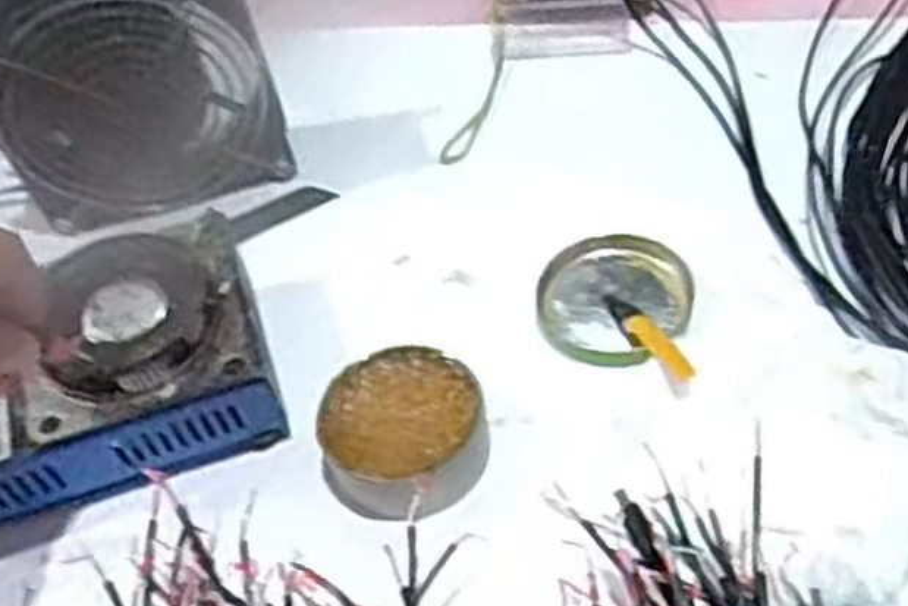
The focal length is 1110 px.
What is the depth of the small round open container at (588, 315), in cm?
47.9
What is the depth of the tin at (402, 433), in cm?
43.3
